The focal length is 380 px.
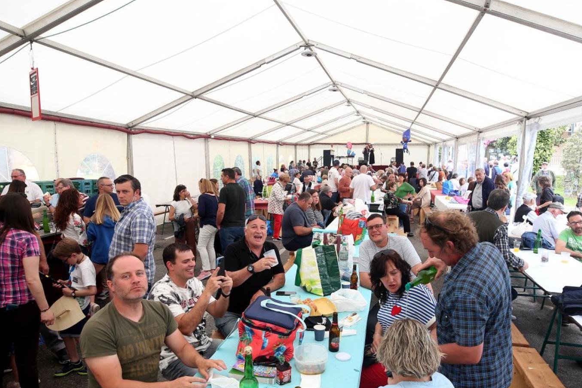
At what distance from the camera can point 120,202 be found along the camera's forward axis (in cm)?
333

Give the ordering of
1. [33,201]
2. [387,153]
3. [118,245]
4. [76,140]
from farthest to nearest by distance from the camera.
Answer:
[387,153]
[76,140]
[33,201]
[118,245]

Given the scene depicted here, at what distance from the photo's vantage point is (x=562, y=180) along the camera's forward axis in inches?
847

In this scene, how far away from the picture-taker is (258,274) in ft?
10.4

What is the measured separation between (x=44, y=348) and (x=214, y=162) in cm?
967

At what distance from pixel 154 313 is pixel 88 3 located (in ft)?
12.3

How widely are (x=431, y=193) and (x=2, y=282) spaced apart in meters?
11.5

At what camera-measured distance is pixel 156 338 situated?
2027 millimetres

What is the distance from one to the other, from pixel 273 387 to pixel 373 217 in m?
1.97

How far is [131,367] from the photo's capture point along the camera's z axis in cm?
192

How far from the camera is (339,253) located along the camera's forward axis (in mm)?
3745

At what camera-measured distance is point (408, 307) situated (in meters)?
2.37

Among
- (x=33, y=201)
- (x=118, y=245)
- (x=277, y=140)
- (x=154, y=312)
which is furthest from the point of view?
(x=277, y=140)

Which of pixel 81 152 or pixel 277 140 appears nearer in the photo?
pixel 81 152

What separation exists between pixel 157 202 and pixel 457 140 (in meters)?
11.6

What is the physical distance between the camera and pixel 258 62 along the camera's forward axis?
25.9ft

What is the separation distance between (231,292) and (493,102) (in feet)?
22.8

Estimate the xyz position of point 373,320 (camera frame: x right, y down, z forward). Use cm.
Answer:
(70, 107, 309)

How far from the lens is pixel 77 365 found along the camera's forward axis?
350cm

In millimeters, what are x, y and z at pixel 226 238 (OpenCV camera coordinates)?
(-959, 686, 5735)

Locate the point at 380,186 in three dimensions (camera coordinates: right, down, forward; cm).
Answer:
(316, -23, 1334)

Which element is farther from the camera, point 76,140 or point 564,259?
point 76,140

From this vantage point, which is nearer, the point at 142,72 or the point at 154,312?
the point at 154,312
